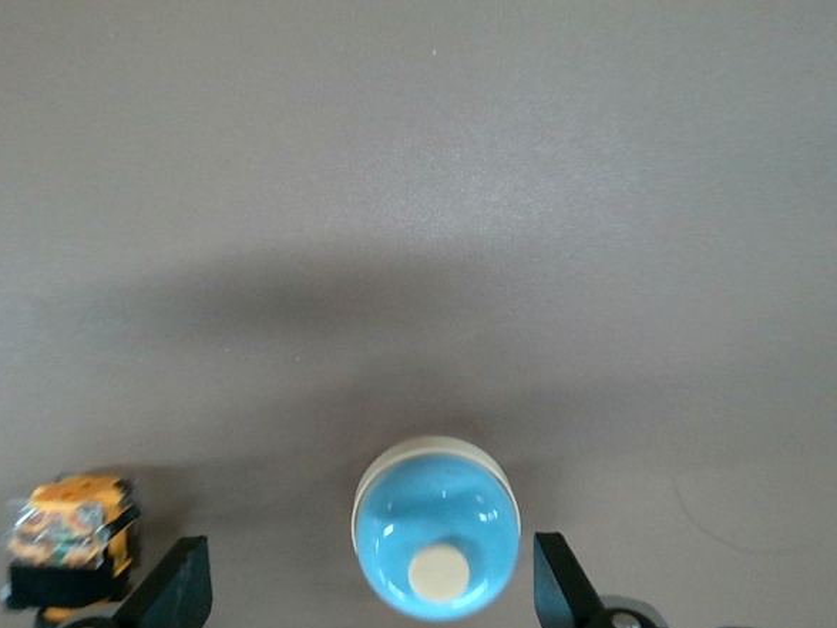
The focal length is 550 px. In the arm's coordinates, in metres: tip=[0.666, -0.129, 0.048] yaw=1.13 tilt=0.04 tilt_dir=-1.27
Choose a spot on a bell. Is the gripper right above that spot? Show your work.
Bell: at (437, 527)
Spot straight below the gripper: (377, 507)
Gap right in the image ≈ 0.021 m
Gap up in the image ≈ -0.005 m
Image right, in the arm's axes = (cos(yaw), sin(yaw)) = (cos(1.13), sin(1.13)) = (0.427, 0.904)
Image up, in the arm's axes = (-sin(yaw), cos(yaw)) = (-0.904, 0.427)
Move = gap right × image right + gap up × image up = 0.021 × (0.427, 0.904) + (-0.005) × (-0.904, 0.427) = (0.013, 0.017) m
New position = tip + move = (0.666, -0.129) + (0.013, 0.017) = (0.679, -0.112) m
Length of the move = √(0.013² + 0.017²) = 0.021 m
Lined up (within 0.02 m)? 0.021 ≥ 0.02, so no
